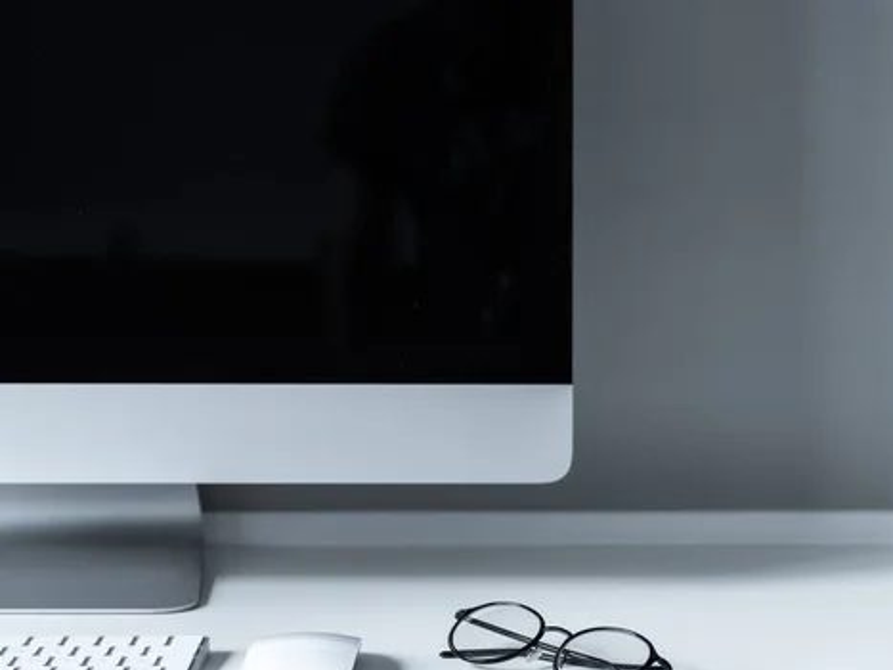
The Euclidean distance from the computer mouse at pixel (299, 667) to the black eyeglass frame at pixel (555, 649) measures 15 centimeters.
